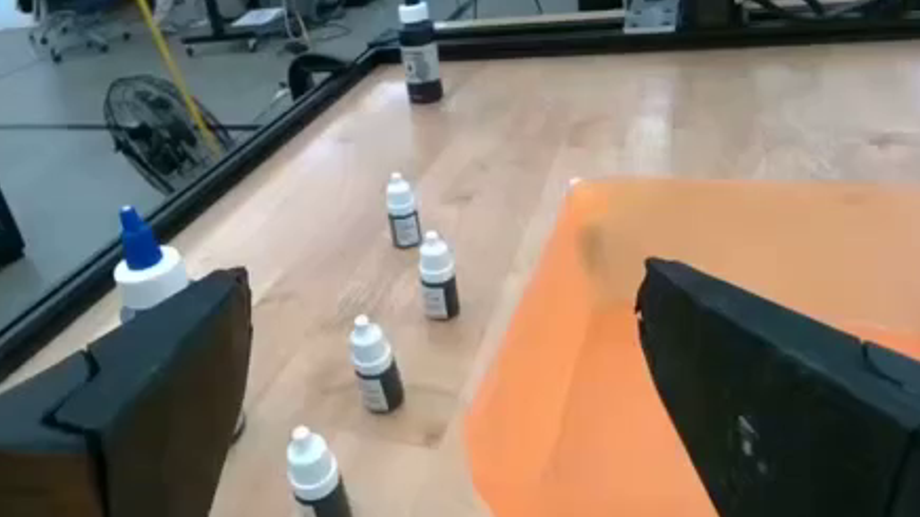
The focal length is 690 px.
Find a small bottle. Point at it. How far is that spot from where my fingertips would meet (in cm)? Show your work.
Where the fingertips would meet: at (440, 280), depth ≈ 11.0 cm
Small bottle: at (374, 355), depth ≈ 30.0 cm
Ahead = object depth - fingertip depth = 30.0 - 11.0 = 19.0 cm
Right of the fingertips ≈ -1.1 cm
Down from the fingertips ≈ 6.6 cm
Distance = sqrt(ahead^2 + right^2 + down^2) = sqrt(19.0^2 + (-1.1)^2 + 6.6^2) = 20.1 cm
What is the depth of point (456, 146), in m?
0.563
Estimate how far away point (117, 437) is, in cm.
6.3
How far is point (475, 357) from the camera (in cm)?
33.3
